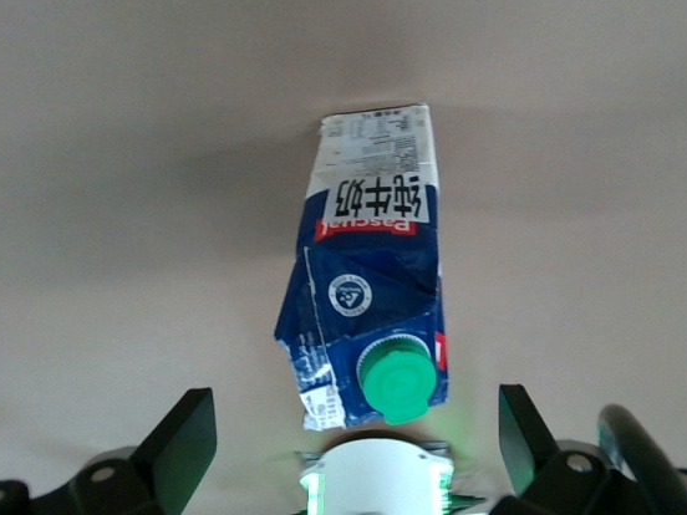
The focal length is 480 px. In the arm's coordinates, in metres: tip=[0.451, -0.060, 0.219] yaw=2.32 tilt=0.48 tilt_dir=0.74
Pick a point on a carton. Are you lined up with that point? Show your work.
Carton: pixel (369, 279)
Where the gripper would land: (360, 329)
Error right in the picture ≈ 0.003 m
Error up in the picture ≈ 0.008 m
Picture right, in the arm's axes = (cos(yaw), sin(yaw)) = (cos(2.32), sin(2.32)) = (-0.681, 0.732)
Picture up, in the arm's axes = (-sin(yaw), cos(yaw)) = (-0.732, -0.681)
Move = error right × picture right + error up × picture up = 0.003 × (-0.681, 0.732) + 0.008 × (-0.732, -0.681) = (-0.008, -0.003) m
New position = tip + move = (0.451, -0.060) + (-0.008, -0.003) = (0.443, -0.063) m
Length of the move = √((-0.008)² + (-0.003)²) = 0.009 m
Lined up (within 0.02 m)? 0.009 < 0.02, so yes
